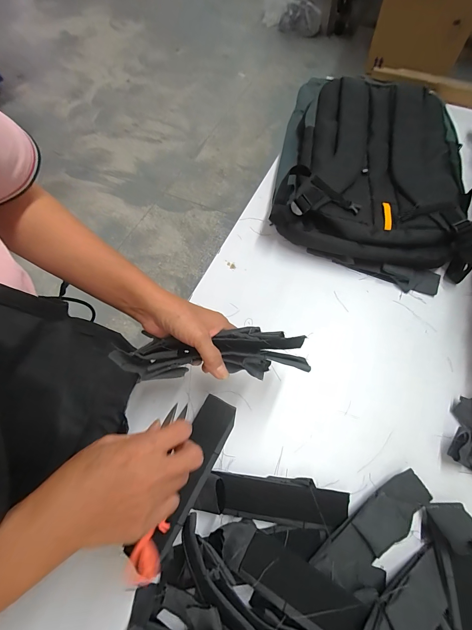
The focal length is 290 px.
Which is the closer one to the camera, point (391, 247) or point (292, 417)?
point (292, 417)

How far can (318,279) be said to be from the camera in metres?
0.514

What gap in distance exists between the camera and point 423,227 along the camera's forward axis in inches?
18.68

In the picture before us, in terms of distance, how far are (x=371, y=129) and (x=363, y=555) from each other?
760mm

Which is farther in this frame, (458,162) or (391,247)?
(458,162)

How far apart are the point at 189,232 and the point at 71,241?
4.735ft

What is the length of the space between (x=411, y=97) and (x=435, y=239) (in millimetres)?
404

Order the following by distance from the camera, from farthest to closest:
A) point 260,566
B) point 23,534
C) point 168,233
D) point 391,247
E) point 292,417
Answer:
point 168,233, point 391,247, point 292,417, point 260,566, point 23,534

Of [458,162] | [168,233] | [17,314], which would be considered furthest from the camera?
[168,233]

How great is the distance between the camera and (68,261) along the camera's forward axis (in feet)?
0.979

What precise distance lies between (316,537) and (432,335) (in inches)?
13.67

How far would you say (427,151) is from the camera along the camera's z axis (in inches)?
22.07

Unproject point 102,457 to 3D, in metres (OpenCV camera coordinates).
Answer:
(-0.098, 0.104, 0.221)

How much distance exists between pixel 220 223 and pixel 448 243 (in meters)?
1.364

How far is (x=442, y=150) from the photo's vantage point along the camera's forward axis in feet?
1.847

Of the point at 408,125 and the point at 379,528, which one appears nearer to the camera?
the point at 379,528

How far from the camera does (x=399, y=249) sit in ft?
1.571

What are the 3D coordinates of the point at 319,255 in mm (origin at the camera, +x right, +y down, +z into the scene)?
(159, -114, 537)

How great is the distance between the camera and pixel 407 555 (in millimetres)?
342

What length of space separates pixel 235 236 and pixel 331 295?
22.0 cm

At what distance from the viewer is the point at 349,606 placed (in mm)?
289

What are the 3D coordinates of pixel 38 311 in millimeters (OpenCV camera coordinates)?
(-127, -2, 196)

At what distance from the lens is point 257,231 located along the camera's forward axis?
0.577 metres
